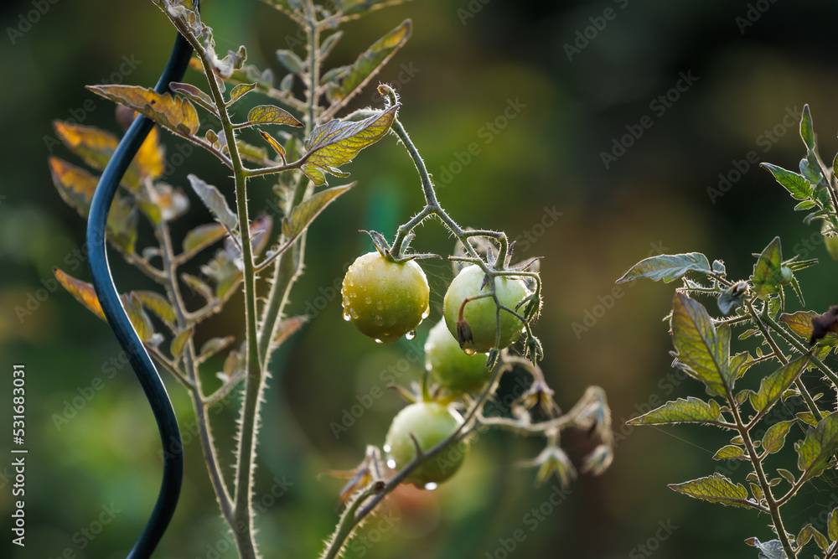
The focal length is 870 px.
- Tell me how wide the green tomato at column 385, row 297 is. (Unit: centimeters) Digits only.
= 3.0
- What's the overall length of the serrated leaf at column 155, row 106, in centimeters? Digits only.
= 3.7
- Find the distance between the serrated leaf at column 155, row 106 and the camera. (Unit: centimeters) Digits only.
= 27.3
- The green tomato at column 385, row 297 is how far from the camera, in centimeters? Digits only.
= 30.3
